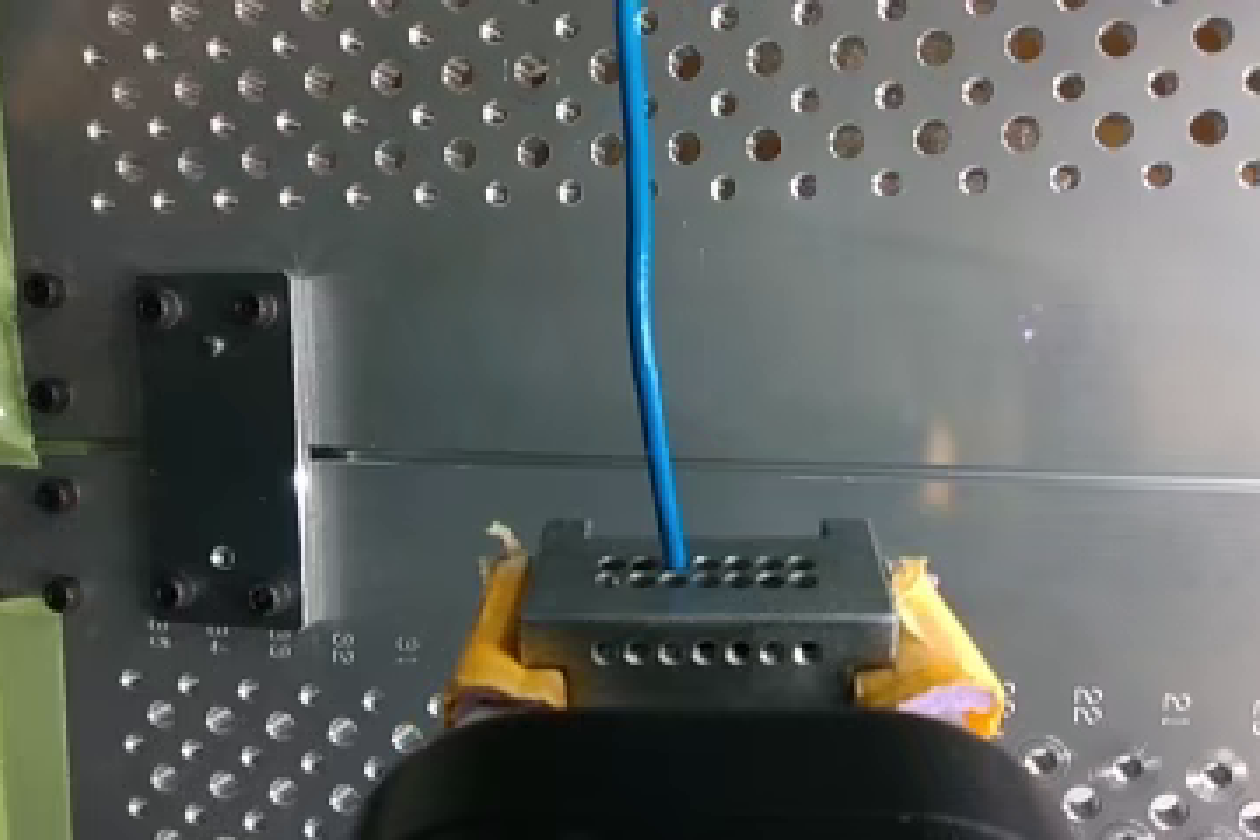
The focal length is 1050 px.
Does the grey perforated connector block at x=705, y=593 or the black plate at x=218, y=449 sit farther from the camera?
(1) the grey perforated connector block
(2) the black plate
(2)
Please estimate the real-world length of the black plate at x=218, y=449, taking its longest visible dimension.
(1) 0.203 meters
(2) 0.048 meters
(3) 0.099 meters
(3)
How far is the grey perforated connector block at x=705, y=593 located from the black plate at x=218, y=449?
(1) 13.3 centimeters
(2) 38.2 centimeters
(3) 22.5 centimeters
(3)
